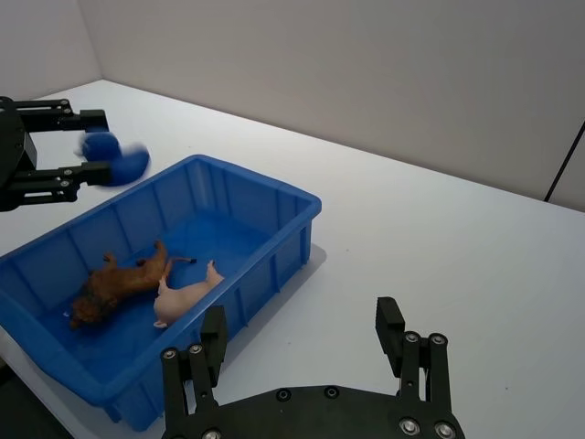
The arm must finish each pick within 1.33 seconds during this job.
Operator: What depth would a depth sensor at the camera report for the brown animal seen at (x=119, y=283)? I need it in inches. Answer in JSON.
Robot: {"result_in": 12.9}
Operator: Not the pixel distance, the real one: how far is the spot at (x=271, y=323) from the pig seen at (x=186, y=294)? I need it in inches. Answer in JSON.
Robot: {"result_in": 3.1}
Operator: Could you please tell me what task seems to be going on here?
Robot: Moving toys with a bin
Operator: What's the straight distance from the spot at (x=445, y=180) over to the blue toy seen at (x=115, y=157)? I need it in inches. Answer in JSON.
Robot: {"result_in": 15.8}
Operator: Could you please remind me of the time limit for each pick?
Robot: The time limit for each pick is 1.33 seconds.
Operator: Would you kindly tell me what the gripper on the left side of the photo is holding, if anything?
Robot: The gripper on the left appears to be holding a blue object that is blurred by motion.
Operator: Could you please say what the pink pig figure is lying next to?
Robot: The pink pig figure is lying next to a brown animal figure.
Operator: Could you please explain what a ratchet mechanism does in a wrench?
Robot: A ratchet lets the wrench turn a fastener in one direction while the handle swings back freely in the other.
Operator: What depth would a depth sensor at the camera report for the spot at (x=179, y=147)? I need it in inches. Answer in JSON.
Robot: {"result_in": 22.9}
